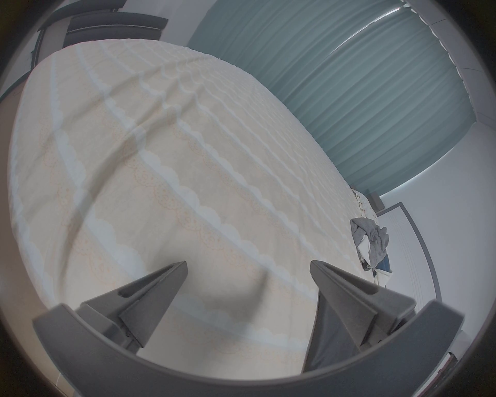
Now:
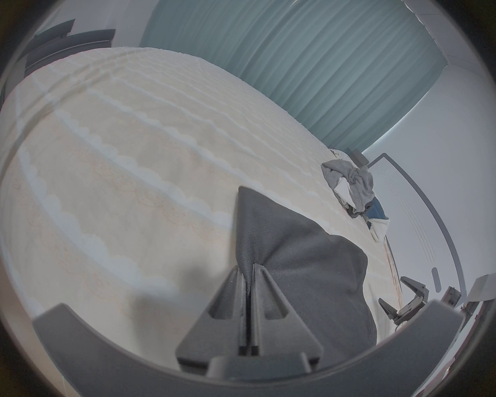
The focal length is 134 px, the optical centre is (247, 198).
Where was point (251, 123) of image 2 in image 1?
[313, 185]
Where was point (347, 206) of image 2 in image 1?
[363, 261]
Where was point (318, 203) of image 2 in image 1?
[348, 264]
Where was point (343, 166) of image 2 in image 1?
[368, 225]
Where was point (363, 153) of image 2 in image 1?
[380, 197]
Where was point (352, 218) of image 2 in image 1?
[365, 270]
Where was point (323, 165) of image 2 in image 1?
[352, 220]
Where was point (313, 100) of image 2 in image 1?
[346, 138]
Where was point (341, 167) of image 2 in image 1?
[366, 226]
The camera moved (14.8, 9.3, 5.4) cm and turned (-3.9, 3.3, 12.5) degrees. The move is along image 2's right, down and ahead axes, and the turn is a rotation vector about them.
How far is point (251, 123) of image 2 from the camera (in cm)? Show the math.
In image 1: (313, 185)
Lens distortion: too large to triangulate
Depth by eye ≈ 32.2 cm
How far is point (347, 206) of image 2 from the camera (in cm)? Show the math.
In image 1: (363, 261)
Lens distortion: too large to triangulate
Depth by eye ≈ 39.4 cm
